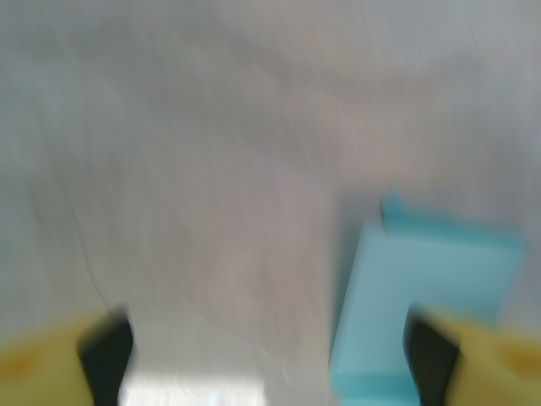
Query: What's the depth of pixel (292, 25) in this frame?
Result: around 164 mm
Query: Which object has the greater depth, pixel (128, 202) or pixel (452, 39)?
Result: pixel (452, 39)
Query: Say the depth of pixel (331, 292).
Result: around 183 mm
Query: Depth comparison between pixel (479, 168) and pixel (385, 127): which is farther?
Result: pixel (479, 168)
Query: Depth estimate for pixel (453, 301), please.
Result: around 184 mm
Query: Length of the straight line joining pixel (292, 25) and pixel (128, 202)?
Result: around 115 mm
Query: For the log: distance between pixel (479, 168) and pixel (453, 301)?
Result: around 116 mm
